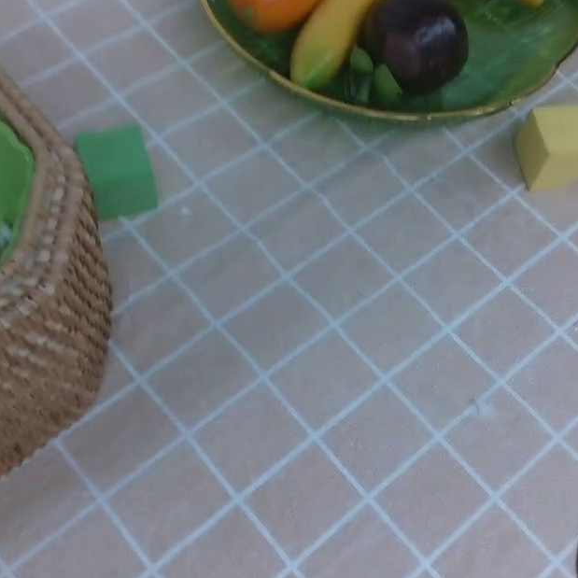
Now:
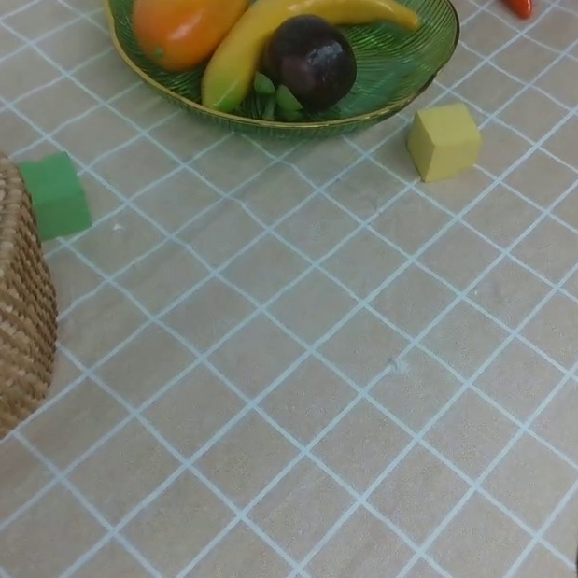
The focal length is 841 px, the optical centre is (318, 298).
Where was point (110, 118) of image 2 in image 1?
[188, 80]
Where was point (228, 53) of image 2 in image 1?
[324, 19]
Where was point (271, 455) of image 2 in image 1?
[330, 499]
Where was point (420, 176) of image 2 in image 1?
[525, 183]
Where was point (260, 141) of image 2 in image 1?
[351, 124]
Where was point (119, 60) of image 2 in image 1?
[202, 14]
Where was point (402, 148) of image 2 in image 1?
[509, 148]
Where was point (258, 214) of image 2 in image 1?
[340, 211]
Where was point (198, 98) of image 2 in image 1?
[286, 69]
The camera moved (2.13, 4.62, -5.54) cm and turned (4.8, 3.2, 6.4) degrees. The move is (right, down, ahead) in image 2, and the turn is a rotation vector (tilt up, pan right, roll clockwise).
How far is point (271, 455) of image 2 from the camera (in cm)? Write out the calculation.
In image 1: (330, 499)
Lens distortion: small
Corrected for the turn = (330, 499) rotated by (-4.8, -3.2, -6.4) degrees = (310, 575)
Shift in y = 575 − 455 = 120 px
Pixels from centre = 575 − 298 = 277 px
Depth = (focal length × move down − pixels from centre × move ahead) / shift = (841 × 4.62 − 277 × (-5.54)) / 120 = (3885.42 − (-1534.58)) / 120 = 5420 / 120 = 45.2 cm
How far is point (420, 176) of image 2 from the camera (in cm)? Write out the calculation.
In image 1: (525, 183)
Lens distortion: small
Corrected for the turn = (525, 183) rotated by (-4.8, -3.2, -6.4) degrees = (464, 236)
Shift in y = 236 − 176 = 60 px
Pixels from centre = 236 − 298 = -62 px
Depth = (focal length × move down − pixels from centre × move ahead) / shift = (841 × 4.62 − (-62) × (-5.54)) / 60 = (3885.42 − 343.48) / 60 = 3541.94 / 60 = 59.0 cm
